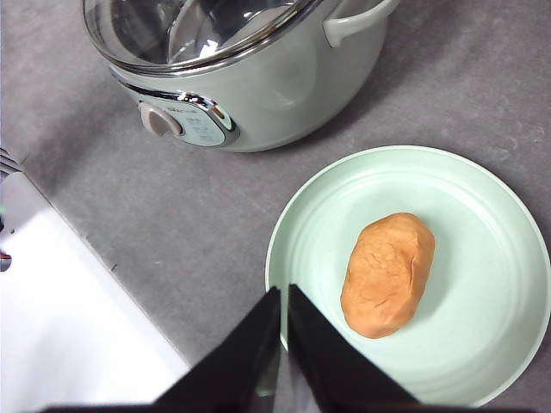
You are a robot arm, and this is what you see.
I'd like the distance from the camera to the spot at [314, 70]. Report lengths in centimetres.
28.9 cm
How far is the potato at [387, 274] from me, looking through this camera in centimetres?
26.3 cm
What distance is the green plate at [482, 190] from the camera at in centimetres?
29.5 cm
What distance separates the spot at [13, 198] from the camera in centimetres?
47.7 cm
